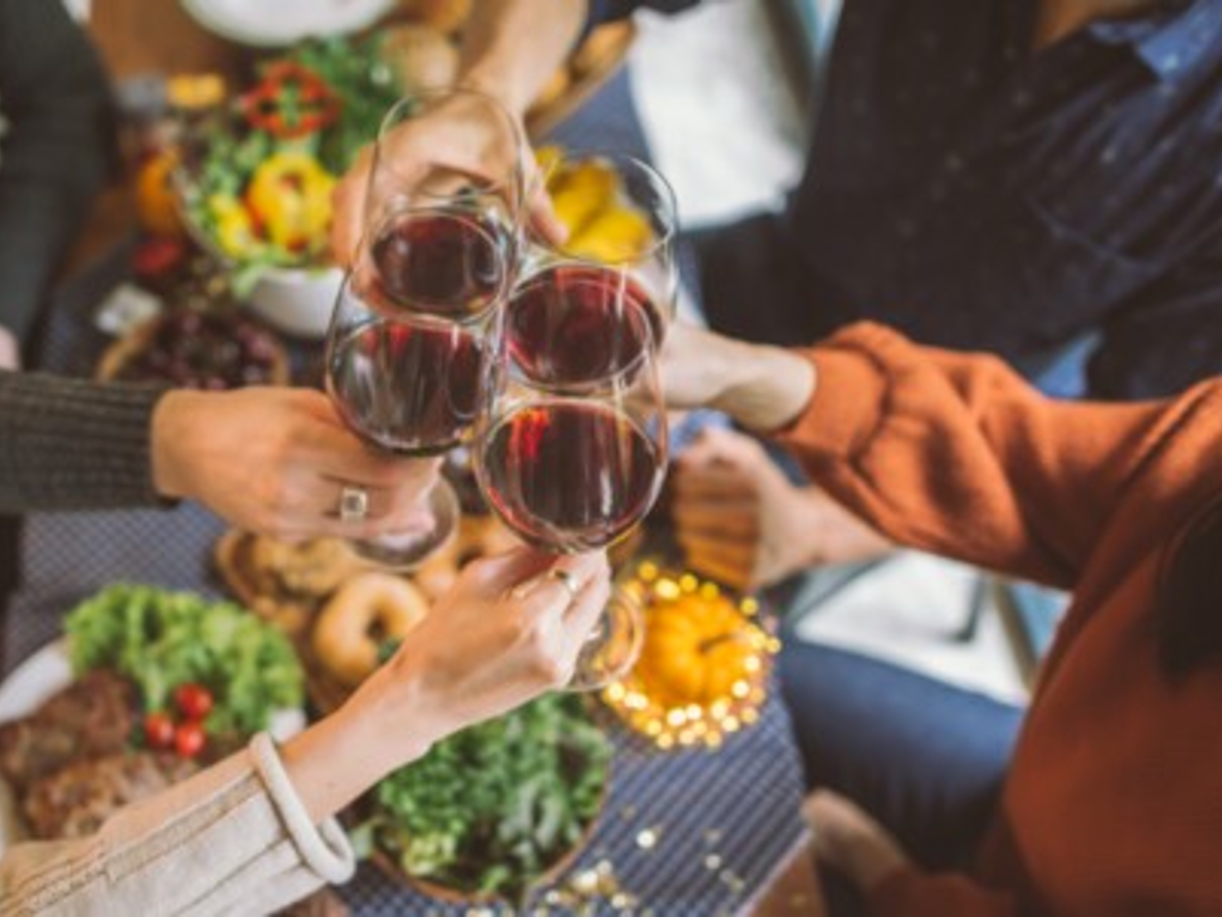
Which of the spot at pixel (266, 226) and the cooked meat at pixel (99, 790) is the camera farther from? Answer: The more distant is the spot at pixel (266, 226).
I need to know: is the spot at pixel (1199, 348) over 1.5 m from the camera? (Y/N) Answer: N
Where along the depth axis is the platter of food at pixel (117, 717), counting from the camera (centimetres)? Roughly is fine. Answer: It's 99 cm away.
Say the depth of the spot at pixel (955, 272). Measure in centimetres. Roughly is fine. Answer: Depth: 126 cm.
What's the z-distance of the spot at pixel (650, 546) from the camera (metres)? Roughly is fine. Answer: The spot at pixel (650, 546) sits about 1.10 m away.
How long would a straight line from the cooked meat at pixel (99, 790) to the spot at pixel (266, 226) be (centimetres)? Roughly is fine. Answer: Roughly 44 cm in a straight line.
